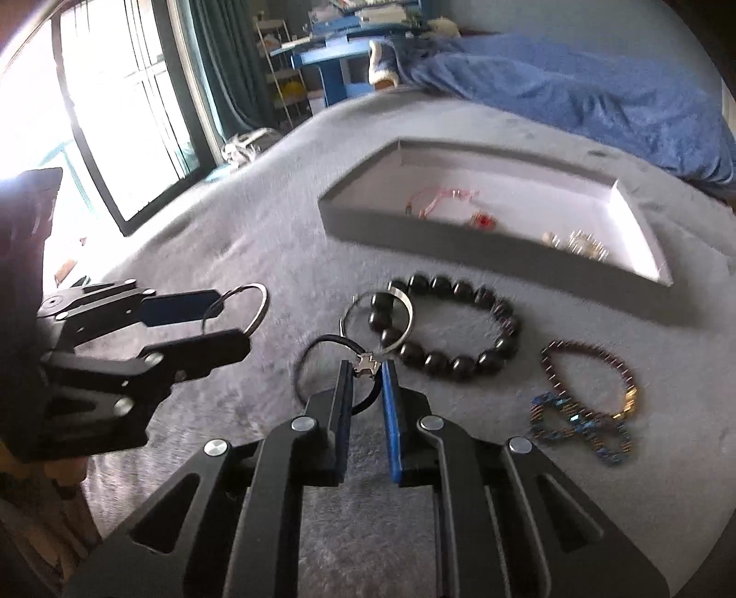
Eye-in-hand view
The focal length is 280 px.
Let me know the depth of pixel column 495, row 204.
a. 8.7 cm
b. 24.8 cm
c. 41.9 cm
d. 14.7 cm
b
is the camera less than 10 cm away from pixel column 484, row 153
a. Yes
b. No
b
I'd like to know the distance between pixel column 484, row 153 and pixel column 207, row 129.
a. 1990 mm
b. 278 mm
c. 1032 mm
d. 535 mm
a
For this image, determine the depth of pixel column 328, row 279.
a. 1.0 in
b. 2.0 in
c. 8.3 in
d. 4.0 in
c
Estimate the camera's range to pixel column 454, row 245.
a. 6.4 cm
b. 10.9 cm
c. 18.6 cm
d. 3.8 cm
c
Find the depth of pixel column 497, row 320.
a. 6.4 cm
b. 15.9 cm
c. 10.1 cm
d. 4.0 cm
b
